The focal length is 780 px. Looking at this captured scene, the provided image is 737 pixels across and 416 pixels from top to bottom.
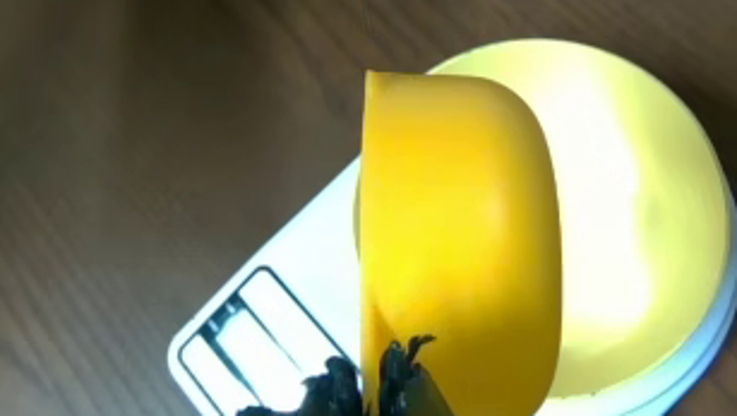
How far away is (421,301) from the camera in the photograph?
0.366ft

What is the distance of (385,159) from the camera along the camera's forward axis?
0.116 m

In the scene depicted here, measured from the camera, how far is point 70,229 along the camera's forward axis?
374 millimetres

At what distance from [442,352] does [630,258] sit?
18.6 cm

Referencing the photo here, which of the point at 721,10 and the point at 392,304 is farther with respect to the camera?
the point at 721,10

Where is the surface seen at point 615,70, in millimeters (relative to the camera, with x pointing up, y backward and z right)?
(46, -261, 83)

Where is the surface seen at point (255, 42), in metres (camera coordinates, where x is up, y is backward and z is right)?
(0.082, -0.382, -0.056)

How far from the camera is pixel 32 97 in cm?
39.7

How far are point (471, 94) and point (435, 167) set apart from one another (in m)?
0.018

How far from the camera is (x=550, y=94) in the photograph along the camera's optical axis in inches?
10.96

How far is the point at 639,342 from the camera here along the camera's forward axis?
0.829ft

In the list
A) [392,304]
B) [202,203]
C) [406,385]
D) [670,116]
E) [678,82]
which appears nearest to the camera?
[406,385]

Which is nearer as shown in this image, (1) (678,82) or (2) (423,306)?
(2) (423,306)

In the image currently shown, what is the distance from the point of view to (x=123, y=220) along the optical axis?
1.214 ft

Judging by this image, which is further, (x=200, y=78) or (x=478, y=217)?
(x=200, y=78)

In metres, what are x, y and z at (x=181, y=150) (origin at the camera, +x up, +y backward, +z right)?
(0.028, -0.374, -0.090)

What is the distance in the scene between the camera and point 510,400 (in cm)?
11.9

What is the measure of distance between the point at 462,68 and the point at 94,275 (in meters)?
0.203

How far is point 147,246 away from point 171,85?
0.082 m

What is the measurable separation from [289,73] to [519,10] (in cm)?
11.3

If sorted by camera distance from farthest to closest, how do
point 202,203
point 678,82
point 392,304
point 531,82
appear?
1. point 202,203
2. point 678,82
3. point 531,82
4. point 392,304

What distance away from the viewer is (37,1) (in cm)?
41.2

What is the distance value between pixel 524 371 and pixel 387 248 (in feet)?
0.092
